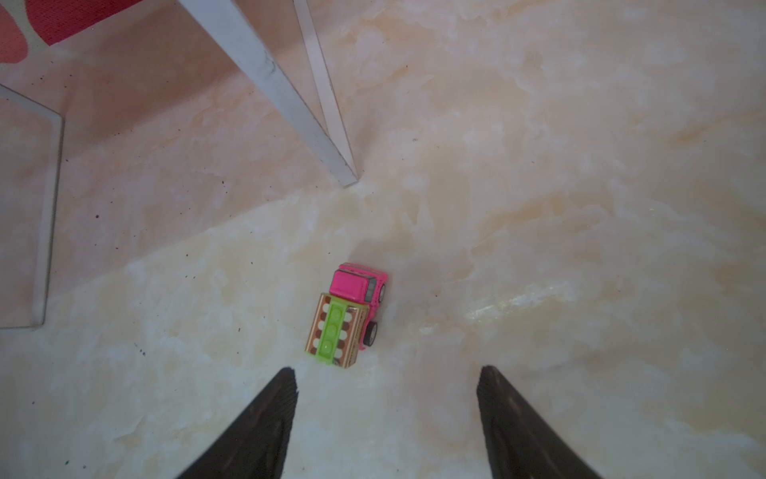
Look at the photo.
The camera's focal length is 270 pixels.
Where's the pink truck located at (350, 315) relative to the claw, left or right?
left

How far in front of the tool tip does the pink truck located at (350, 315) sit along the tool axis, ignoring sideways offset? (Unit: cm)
4.0 centimetres

